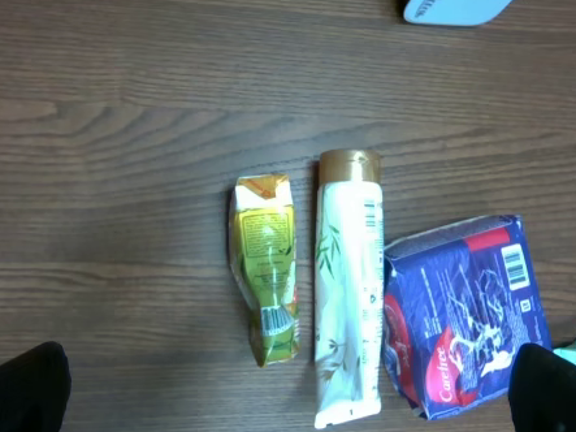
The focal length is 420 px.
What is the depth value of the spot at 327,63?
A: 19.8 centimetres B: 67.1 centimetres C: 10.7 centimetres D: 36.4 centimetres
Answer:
D
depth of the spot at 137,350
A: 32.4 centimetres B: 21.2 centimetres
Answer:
A
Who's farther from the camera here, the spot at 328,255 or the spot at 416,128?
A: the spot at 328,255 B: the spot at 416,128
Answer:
B
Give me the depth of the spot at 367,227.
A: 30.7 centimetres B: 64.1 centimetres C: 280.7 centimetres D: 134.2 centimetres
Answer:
A
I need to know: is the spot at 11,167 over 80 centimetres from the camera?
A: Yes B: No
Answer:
B
